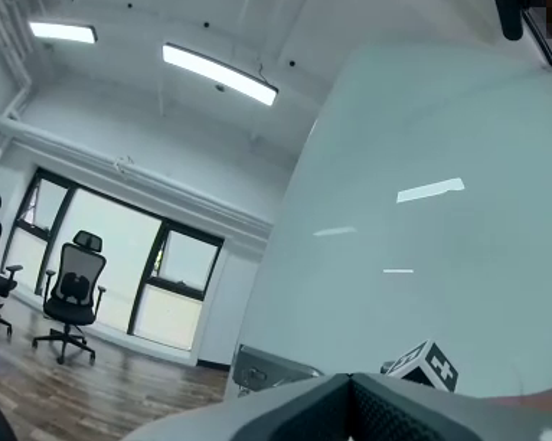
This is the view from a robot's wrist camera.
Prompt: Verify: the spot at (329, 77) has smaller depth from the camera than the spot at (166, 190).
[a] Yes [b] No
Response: a

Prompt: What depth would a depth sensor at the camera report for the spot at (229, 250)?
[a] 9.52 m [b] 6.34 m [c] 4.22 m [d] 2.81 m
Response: d

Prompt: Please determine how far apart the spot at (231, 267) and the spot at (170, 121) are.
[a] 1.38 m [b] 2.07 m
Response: b

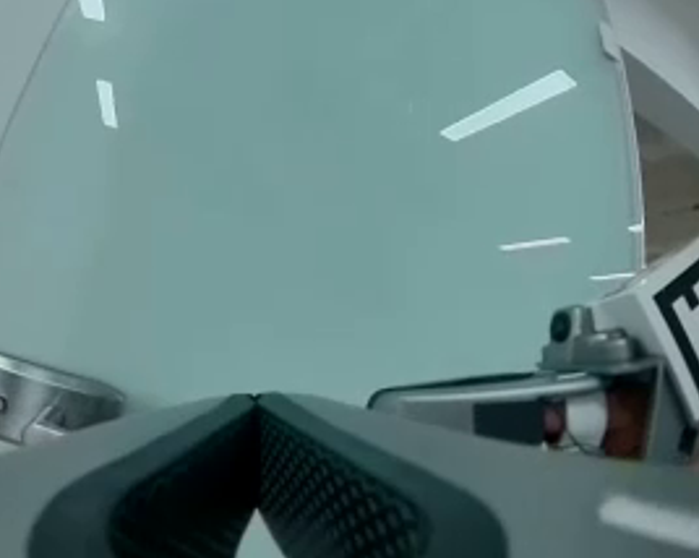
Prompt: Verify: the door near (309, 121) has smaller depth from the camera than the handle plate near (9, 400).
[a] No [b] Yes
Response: a

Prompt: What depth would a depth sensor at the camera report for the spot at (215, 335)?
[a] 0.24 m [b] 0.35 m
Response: b

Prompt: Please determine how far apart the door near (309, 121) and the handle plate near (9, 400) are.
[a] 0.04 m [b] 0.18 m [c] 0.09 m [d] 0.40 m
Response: d

